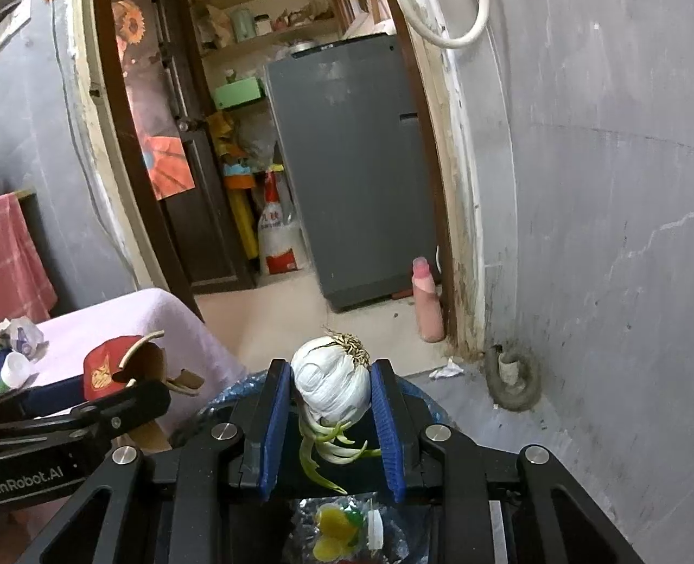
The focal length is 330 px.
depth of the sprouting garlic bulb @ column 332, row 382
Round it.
4 inches
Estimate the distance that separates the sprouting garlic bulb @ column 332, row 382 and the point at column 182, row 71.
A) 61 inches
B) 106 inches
A
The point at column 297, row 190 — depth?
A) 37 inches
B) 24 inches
A
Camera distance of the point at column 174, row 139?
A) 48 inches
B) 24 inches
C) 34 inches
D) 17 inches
A
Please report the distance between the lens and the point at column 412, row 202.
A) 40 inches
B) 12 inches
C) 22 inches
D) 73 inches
A
